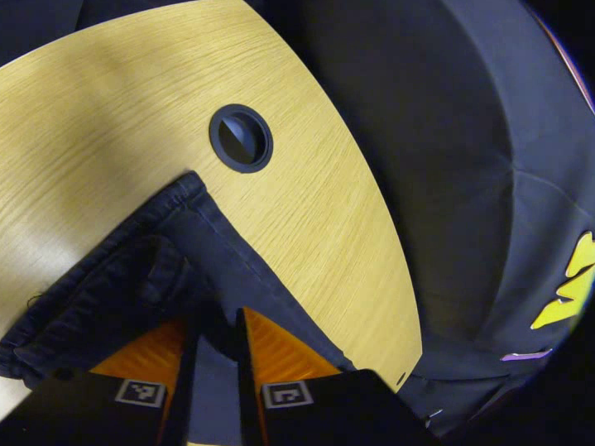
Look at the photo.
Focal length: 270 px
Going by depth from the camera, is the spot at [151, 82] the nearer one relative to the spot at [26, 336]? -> nope
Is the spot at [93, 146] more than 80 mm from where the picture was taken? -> yep
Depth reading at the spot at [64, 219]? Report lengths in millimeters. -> 101
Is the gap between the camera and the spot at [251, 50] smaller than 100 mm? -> nope
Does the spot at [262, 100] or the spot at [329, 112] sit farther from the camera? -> spot at [329, 112]
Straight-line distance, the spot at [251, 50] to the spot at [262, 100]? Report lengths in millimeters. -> 65
